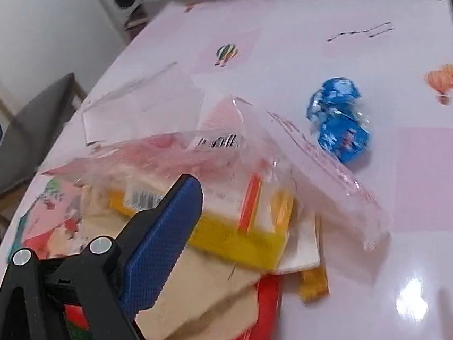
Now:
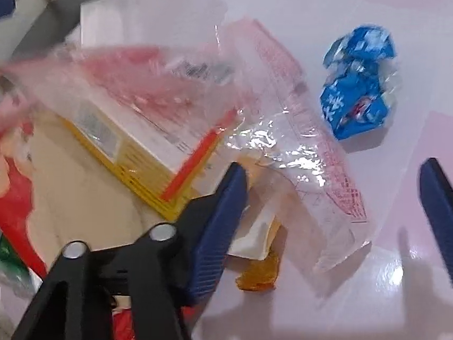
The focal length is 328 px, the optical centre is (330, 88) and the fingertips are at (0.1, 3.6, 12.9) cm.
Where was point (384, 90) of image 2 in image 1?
[360, 122]
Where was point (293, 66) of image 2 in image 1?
[289, 122]
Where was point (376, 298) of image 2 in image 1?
[412, 270]
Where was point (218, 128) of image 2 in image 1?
[257, 176]
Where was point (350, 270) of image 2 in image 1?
[381, 257]
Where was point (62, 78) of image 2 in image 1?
[108, 171]
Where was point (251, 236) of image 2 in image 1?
[300, 254]
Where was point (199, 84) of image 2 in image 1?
[227, 150]
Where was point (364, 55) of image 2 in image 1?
[339, 101]
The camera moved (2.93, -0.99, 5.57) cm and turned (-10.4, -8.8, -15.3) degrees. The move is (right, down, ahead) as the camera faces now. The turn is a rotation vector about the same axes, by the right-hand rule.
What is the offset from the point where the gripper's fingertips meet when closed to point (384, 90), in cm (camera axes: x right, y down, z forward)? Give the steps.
In image 1: (360, 122)
Lens distortion: small
Without the rotation = (360, 122) rotated by (10.4, 8.8, 15.3) degrees = (409, 77)
Parallax in x = 409 - 384 = 25 px
Pixels from centre = 409 - 330 = 79 px
Depth = (focal length · move right - pixels from centre · move ahead) / parallax = (328 · 2.93 - 79 · 5.57) / 25 = (961.04 - 440.03) / 25 = 521.01 / 25 = 20.8 cm
Right of the camera = (x - centre x) · depth / focal length = (384 - 330) · 20.8 / 328 = 3.4 cm
Down from the camera = (y - centre y) · depth / focal length = (90 - 88) · 20.8 / 328 = 0.1 cm
Offset = (right, down, depth) - fingertips = (3.4, 0.1, 20.8) - (0.1, 3.6, 12.9) = (3.3, -3.5, 7.9) cm
Between the fingers? no
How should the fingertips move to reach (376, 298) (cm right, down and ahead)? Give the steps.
In image 1: (412, 270)
Lens distortion: large, but it has little effect on this depth
Without the rotation = (412, 270) rotated by (10.4, 8.8, 15.3) degrees = (416, 225)
Parallax in y = 225 - 298 = -73 px
Pixels from centre = 225 - 88 = 137 px
Depth = (focal length · move down - pixels from centre · move ahead) / parallax = (328 · (-0.99) - 137 · 5.57) / (-73) = (-324.72 - 763.09) / (-73) = -1087.81 / (-73) = 14.9 cm
Right of the camera ≈ 2.4 cm
Down from the camera ≈ 11.4 cm
Offset = (right, down, depth) - fingertips = (2.4, 11.4, 14.9) - (0.1, 3.6, 12.9) = (2.3, 7.8, 2.0) cm
Between the fingers? no
